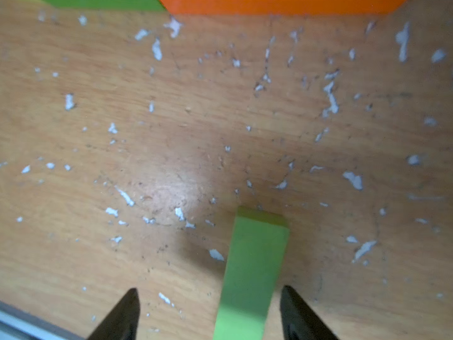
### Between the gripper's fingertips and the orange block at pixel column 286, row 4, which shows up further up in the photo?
the orange block at pixel column 286, row 4

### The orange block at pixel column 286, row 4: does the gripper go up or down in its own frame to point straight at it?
up

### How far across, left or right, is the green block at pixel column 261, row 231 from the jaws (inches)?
1.0in to the right

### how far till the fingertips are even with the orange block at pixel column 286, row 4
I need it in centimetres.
3.6cm

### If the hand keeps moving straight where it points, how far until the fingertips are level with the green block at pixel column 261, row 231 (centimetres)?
1.4cm

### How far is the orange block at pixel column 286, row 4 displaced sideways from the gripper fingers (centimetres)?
3.0cm to the right

